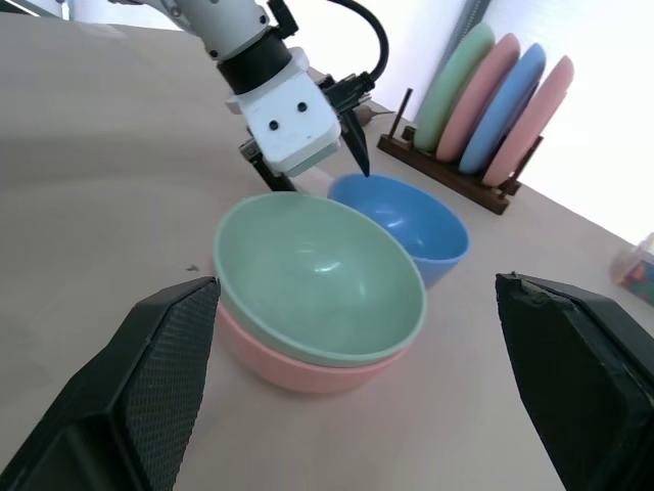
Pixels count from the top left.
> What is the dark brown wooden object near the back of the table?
It is a rack that holds plates upright.
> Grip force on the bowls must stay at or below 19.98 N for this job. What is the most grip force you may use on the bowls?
You may use at most 19.98 N.
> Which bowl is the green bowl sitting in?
The pink bowl
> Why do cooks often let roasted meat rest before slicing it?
Resting helps the meat keep more of its juices when it is cut.
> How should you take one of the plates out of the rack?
Grip it by its upper edge and lift it straight up so the plates beside it stay in place.
> Please work out how wide the pale green bowl at x=316, y=276 is. Use m.
0.125 meters.
